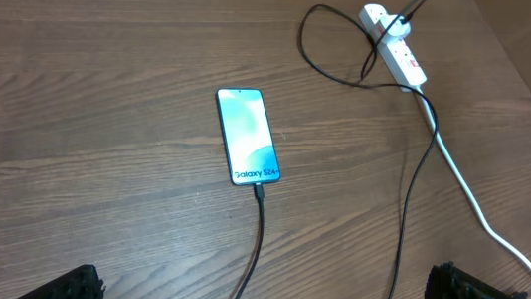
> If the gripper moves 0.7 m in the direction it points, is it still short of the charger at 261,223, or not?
No.
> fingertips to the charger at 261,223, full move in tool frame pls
Right: 0.002 m / down: 0.194 m / forward: 0.300 m.
